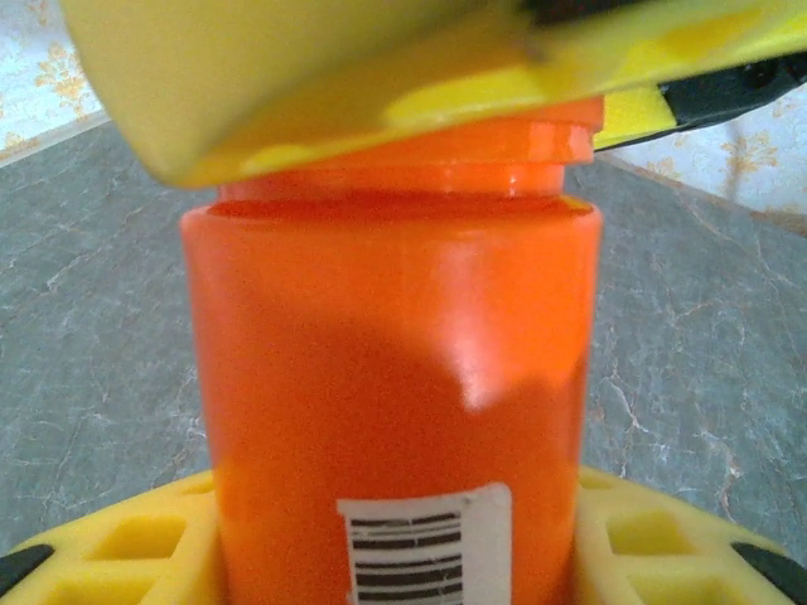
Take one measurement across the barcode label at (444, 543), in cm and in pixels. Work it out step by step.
Actual span: about 1.8 cm
Endpoints: (347, 543), (511, 543)
Apparent span = 511 - 347 = 164 px
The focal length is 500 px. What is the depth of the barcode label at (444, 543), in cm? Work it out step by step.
Distance = focal length * actual span / apparent span = 500 * 1.8 / 164 = 5.5 cm
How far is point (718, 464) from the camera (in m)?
0.325
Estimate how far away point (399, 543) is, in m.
0.051
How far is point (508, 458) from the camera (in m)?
0.052
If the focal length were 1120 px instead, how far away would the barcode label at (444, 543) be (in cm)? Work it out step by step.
Distance = focal length * actual span / apparent span = 1120 * 1.8 / 164 = 12.3 cm
